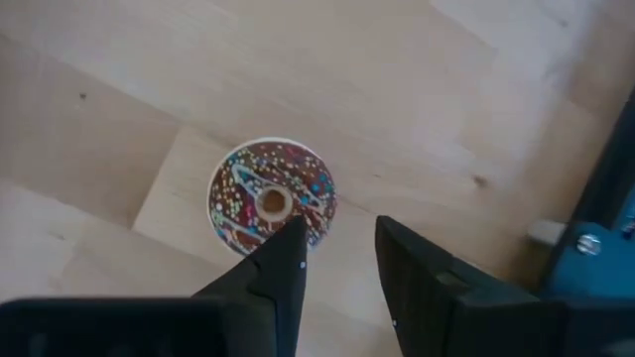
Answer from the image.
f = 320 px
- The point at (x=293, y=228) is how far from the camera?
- 0.091 m
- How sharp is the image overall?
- The image is somewhat soft and blurry.
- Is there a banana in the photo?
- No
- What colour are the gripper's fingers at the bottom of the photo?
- Black
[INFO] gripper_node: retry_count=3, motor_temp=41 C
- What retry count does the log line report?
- The log line reports a retry count of 3.
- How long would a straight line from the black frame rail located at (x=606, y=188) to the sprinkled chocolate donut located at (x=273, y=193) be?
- 0.176 m
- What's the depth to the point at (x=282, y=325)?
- 0.065 m
